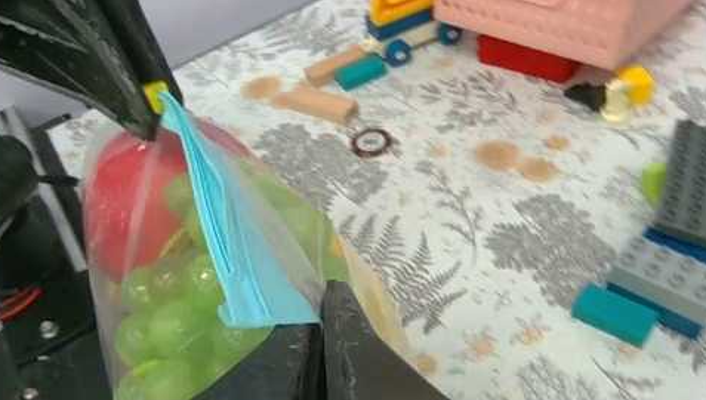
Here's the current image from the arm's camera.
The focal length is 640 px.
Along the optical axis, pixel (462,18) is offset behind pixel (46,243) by 99mm.
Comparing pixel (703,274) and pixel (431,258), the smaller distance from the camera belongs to pixel (703,274).
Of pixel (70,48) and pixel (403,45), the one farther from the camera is pixel (403,45).
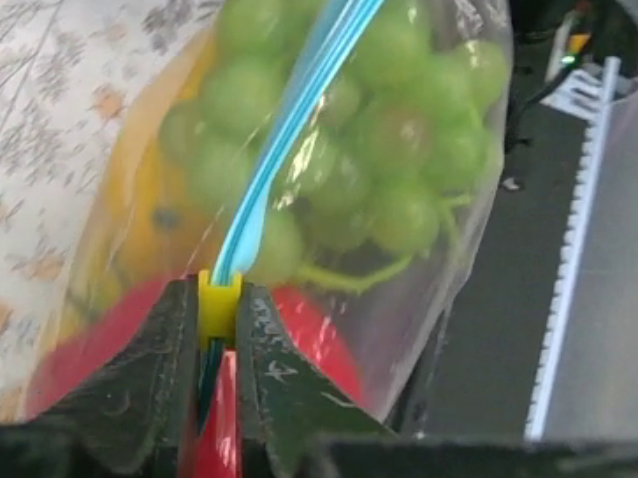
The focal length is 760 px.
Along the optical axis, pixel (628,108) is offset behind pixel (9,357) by 155mm.
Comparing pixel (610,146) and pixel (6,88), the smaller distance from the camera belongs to pixel (6,88).
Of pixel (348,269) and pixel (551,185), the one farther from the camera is pixel (551,185).
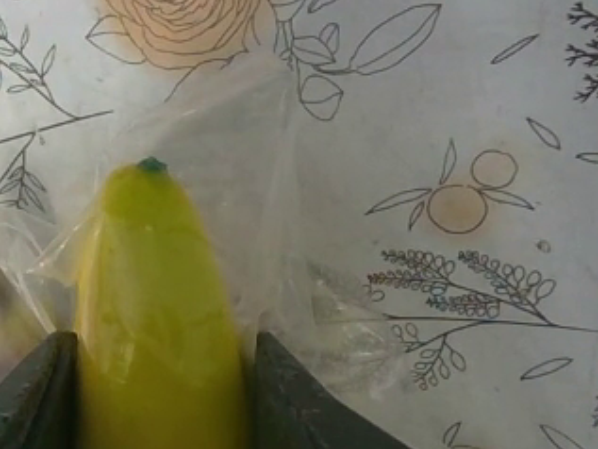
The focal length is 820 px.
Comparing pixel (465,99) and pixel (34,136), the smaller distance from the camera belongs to pixel (465,99).
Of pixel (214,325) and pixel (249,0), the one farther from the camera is pixel (249,0).
